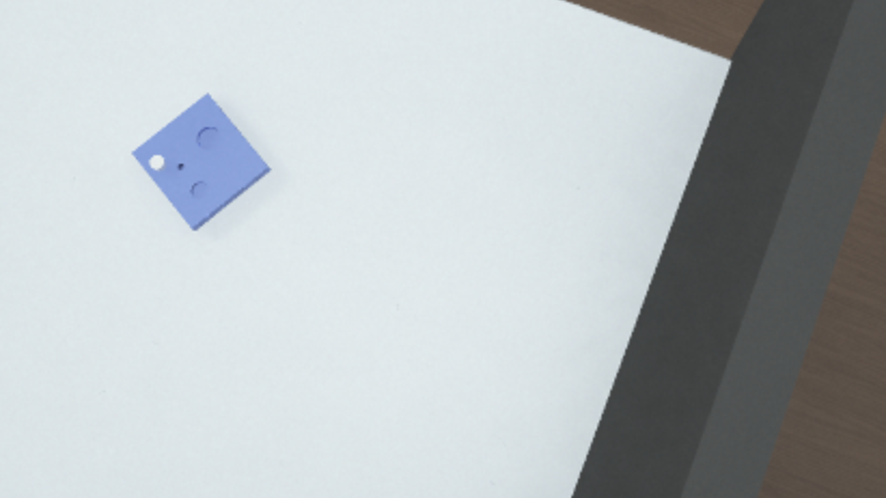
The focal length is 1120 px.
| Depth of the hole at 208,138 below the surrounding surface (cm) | 0.5 |
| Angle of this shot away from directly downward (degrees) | 10 |
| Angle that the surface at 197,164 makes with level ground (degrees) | 0 |
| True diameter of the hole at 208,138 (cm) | 1.7 |
